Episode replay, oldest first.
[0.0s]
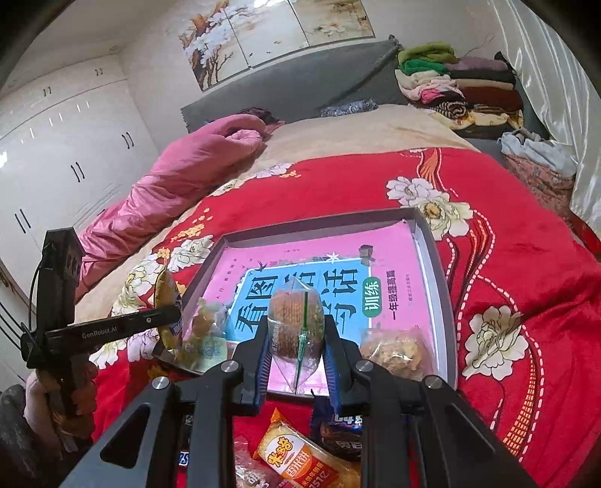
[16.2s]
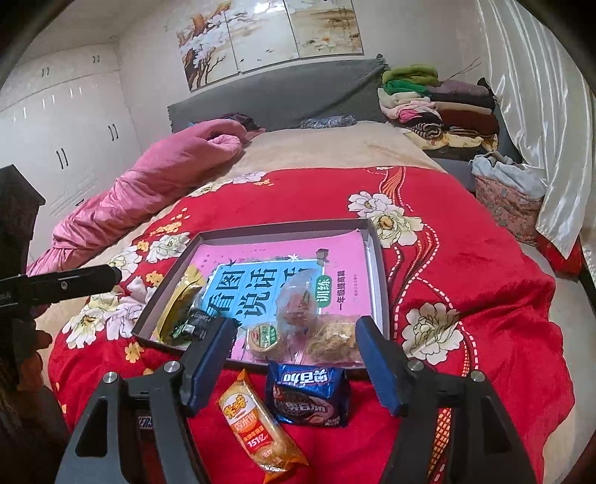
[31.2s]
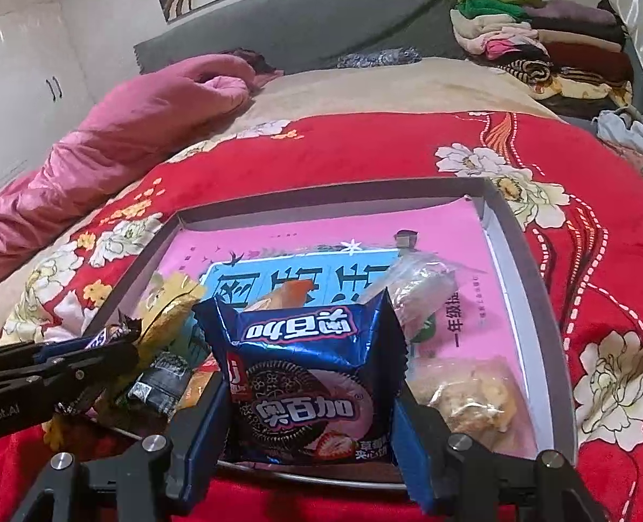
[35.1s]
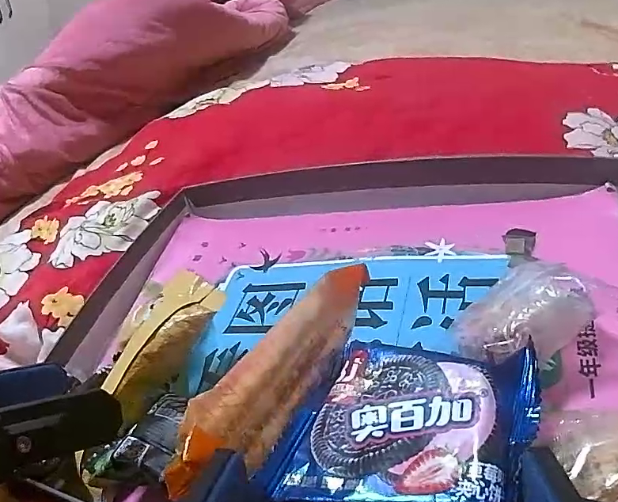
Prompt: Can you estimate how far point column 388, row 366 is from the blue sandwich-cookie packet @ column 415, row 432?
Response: 25 mm

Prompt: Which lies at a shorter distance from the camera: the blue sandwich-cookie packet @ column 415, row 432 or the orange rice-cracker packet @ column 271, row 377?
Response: The blue sandwich-cookie packet

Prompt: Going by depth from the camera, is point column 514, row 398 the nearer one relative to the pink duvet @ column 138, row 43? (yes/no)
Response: Yes

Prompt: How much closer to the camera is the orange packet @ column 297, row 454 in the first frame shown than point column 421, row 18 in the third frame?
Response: 1324 mm

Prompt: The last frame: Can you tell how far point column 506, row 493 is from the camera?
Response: 100 mm

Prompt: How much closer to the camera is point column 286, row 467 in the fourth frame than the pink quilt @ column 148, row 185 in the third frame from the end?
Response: 543 mm

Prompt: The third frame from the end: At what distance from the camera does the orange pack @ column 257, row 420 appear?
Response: 150 mm

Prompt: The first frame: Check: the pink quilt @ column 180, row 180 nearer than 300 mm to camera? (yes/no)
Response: No

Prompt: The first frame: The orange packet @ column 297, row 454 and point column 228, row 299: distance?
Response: 215 mm

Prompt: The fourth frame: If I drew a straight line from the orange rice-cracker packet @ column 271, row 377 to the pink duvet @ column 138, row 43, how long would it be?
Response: 729 mm

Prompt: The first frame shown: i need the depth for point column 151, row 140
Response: 2158 mm

